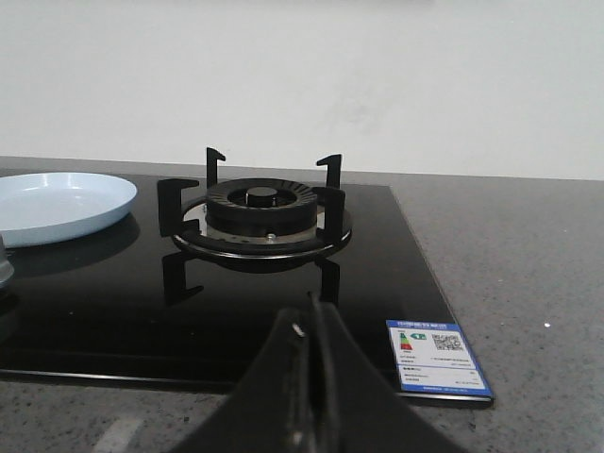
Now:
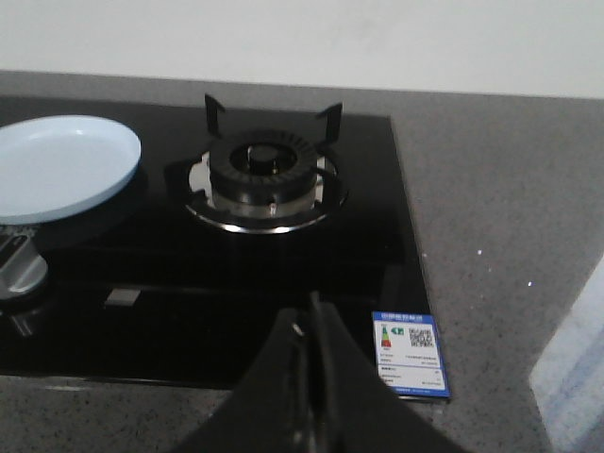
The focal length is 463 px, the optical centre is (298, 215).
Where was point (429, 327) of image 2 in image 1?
[456, 333]
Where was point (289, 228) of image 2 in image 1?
[288, 255]
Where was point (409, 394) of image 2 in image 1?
[441, 392]
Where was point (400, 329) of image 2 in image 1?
[421, 335]
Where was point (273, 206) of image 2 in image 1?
[271, 236]
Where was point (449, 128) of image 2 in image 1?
[450, 196]
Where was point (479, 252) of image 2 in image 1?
[501, 280]
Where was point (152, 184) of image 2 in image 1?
[143, 224]
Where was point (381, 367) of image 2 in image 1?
[402, 367]
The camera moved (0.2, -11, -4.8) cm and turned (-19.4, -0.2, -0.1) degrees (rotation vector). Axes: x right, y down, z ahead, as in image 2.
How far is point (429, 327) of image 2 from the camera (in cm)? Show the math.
Same point in image 1: (456, 333)
Lens distortion: small
Corrected for the turn = (456, 333) rotated by (19.4, 0.2, 0.1) degrees = (453, 174)
Parallax in y = 174 - 327 = -153 px
Pixels from centre = 174 - 215 = -41 px
Depth = (focal length * move down - pixels from centre * move ahead) / parallax = (463 * (-11) - (-41) * (-4.8)) / (-153) = (-5093 - 196.8) / (-153) = -5289.8 / (-153) = 34.6 cm
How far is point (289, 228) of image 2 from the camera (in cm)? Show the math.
Same point in image 1: (288, 255)
Lens distortion: small
Corrected for the turn = (288, 255) rotated by (19.4, 0.2, 0.1) degrees = (289, 96)
Parallax in y = 96 - 228 = -132 px
Pixels from centre = 96 - 215 = -119 px
Depth = (focal length * move down - pixels from centre * move ahead) / parallax = (463 * (-11) - (-119) * (-4.8)) / (-132) = (-5093 - 571.2) / (-132) = -5664.2 / (-132) = 42.9 cm
